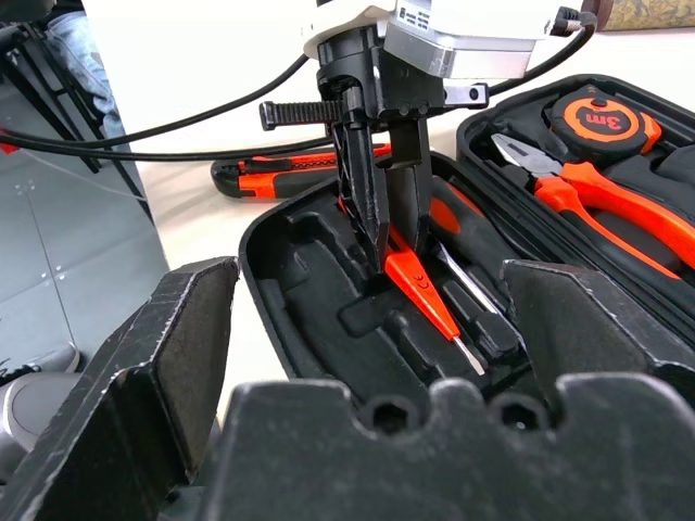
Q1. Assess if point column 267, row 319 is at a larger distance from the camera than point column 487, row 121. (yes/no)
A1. no

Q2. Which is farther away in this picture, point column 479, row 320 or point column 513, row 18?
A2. point column 479, row 320

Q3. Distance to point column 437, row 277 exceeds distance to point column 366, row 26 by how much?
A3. 5.1 centimetres

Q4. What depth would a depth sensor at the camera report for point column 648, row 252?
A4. 22.0 centimetres

